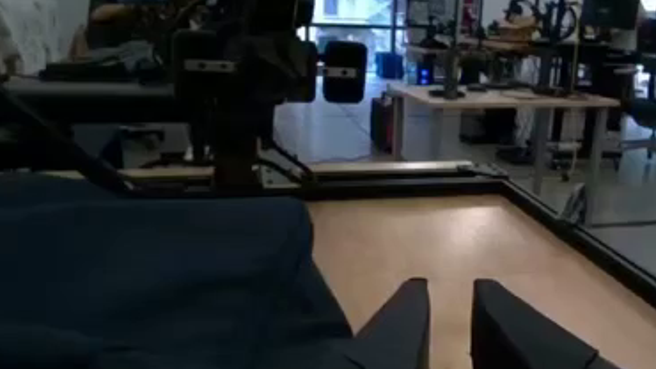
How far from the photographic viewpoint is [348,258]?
0.573 meters

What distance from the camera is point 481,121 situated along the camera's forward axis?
482.1cm

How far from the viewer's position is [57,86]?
1270 mm

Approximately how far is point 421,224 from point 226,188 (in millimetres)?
255

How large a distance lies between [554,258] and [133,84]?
1.004 m

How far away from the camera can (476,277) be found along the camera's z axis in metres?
0.535

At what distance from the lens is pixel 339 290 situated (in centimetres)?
51.2

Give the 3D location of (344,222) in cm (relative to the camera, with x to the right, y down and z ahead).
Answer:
(2.1, 4.4, 66.7)

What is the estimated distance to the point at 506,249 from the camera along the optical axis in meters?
0.599

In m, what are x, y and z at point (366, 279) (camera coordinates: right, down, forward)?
(0.037, 0.088, 0.532)

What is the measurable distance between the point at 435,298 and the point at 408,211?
21.7 cm

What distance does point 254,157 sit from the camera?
0.745m

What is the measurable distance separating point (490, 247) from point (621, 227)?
2943 millimetres

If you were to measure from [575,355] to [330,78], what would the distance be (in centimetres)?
55.7

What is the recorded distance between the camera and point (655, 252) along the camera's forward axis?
2.814 meters

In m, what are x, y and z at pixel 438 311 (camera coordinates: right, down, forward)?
(0.094, 0.107, 0.474)

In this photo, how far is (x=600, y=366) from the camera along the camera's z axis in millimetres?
66
